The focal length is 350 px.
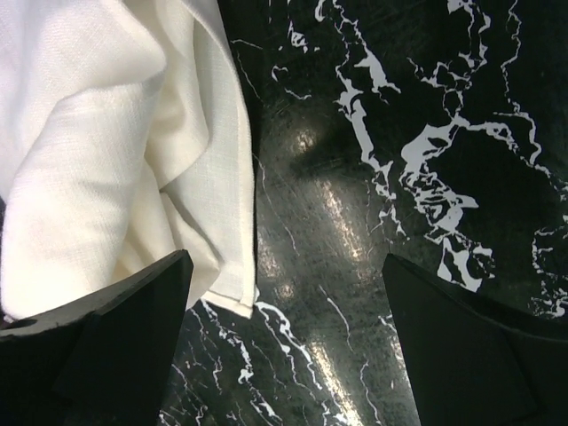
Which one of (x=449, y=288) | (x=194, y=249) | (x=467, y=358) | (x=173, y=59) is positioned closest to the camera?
(x=467, y=358)

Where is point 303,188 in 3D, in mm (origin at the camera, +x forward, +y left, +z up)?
(186, -8, 15)

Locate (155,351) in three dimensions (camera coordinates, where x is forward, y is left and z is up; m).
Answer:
(0.114, 0.044, -0.045)

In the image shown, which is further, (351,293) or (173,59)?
(351,293)

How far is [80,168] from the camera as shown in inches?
5.87

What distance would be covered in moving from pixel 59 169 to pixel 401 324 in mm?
154

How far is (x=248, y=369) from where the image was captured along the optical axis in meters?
0.275

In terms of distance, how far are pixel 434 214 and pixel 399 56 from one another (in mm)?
73

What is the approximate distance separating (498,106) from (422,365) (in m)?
0.103

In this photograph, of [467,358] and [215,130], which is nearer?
[467,358]

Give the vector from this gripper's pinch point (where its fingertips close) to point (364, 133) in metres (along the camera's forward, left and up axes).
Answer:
(0.012, -0.037, 0.058)

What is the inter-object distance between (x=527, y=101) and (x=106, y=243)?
194mm

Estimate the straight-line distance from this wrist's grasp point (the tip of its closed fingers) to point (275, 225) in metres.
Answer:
0.057

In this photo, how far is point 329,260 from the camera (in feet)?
0.654

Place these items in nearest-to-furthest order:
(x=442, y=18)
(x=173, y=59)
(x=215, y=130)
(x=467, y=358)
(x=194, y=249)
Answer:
(x=467, y=358) → (x=442, y=18) → (x=173, y=59) → (x=215, y=130) → (x=194, y=249)

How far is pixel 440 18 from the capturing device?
5.17 inches

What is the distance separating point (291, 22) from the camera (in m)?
0.153

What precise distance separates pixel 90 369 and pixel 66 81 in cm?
13.5

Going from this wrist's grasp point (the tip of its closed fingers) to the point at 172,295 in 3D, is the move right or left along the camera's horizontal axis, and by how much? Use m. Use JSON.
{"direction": "left", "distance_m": 0.041}

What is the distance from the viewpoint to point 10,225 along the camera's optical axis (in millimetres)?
164

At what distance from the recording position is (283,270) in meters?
0.216

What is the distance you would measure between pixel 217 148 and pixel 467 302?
0.150 m

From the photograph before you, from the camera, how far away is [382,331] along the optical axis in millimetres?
206

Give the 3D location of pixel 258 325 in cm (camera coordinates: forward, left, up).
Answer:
(24.8, 2.1, -7.7)

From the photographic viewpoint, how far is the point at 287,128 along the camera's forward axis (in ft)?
0.575

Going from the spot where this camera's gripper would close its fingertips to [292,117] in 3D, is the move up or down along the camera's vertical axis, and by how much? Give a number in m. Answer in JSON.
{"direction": "up", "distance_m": 0.068}
